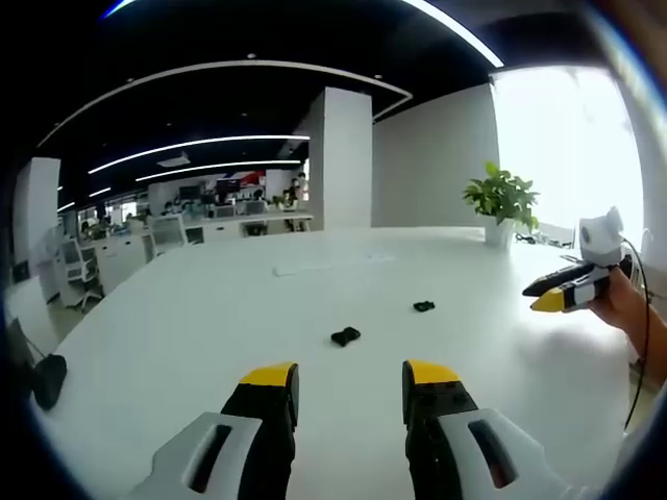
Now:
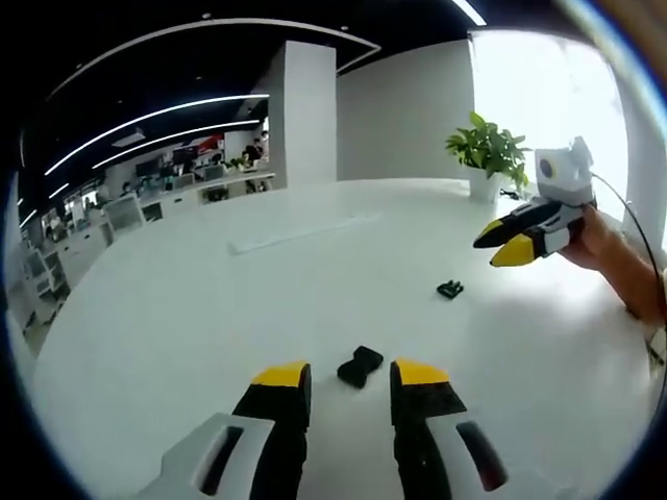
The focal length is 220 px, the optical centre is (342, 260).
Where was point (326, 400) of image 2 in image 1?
[323, 353]
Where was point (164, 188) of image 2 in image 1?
[206, 214]
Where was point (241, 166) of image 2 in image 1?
[281, 204]
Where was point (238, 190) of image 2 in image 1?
[277, 227]
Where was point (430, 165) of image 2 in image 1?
[459, 212]
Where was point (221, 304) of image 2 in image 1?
[265, 303]
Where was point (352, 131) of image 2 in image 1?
[387, 179]
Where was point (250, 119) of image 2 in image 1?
[292, 159]
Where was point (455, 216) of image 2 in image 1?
[460, 259]
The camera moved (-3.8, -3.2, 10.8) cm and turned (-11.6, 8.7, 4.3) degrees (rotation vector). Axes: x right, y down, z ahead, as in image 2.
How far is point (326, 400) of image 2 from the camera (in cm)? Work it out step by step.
Match in image 1: (323, 353)
Lens distortion: too large to triangulate
Estimated depth ≈ 11.7 cm
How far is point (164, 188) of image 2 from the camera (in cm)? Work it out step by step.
Match in image 1: (206, 214)
Lens distortion: too large to triangulate
Estimated depth ≈ 282.7 cm
